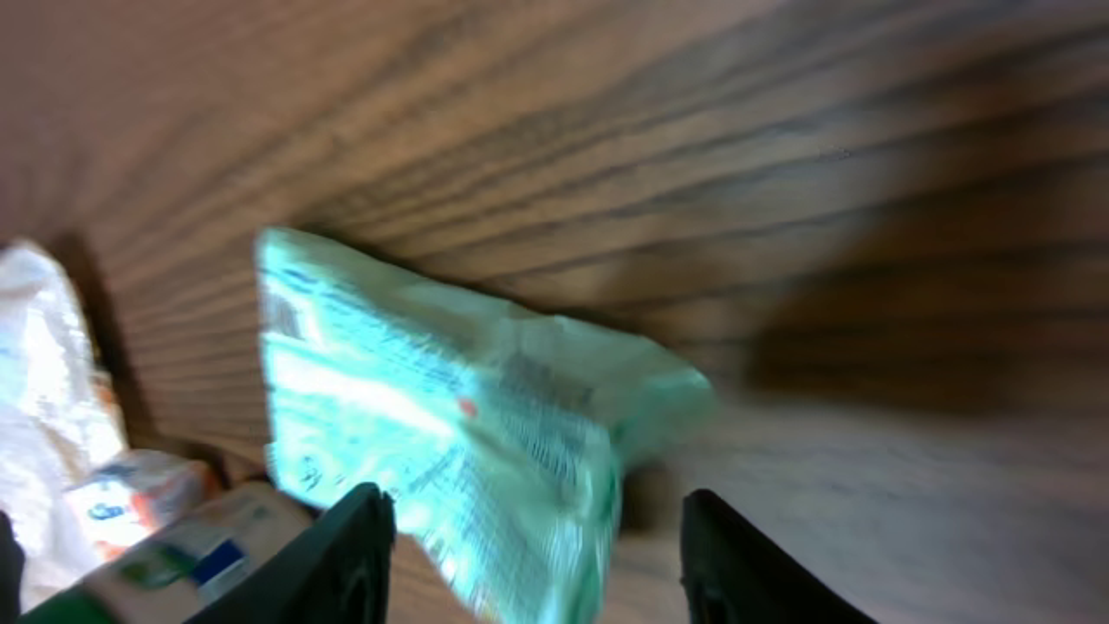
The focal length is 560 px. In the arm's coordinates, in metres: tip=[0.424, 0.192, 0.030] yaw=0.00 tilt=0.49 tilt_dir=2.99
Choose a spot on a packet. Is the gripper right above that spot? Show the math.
Packet: at (472, 401)
Spot straight below the gripper: (581, 474)
Error right in the picture ≈ -0.027 m
Error up in the picture ≈ 0.007 m
Picture right, in the arm's axes = (cos(yaw), sin(yaw)) = (cos(0.00), sin(0.00)) = (1.000, 0.000)
Picture up, in the arm's axes = (-sin(yaw), cos(yaw)) = (0.000, 1.000)
Move = error right × picture right + error up × picture up = -0.027 × (1.000, 0.000) + 0.007 × (0.000, 1.000) = (-0.027, 0.007) m
Target = tip + move = (0.424, 0.192) + (-0.027, 0.007) = (0.397, 0.199) m
Length of the move = √((-0.027)² + 0.007²) = 0.028 m
Lined up (within 0.02 m)? 0.028 ≥ 0.02, so no
